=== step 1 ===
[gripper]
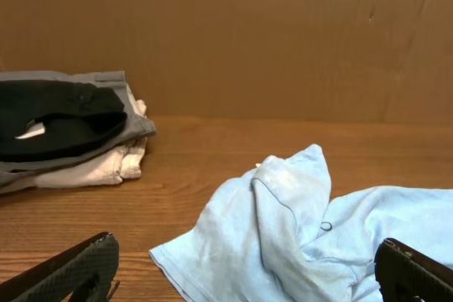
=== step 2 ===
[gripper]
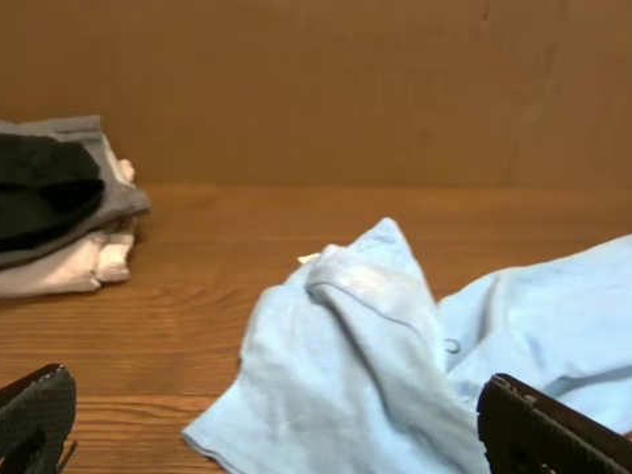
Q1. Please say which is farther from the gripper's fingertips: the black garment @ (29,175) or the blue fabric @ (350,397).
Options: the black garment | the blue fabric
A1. the black garment

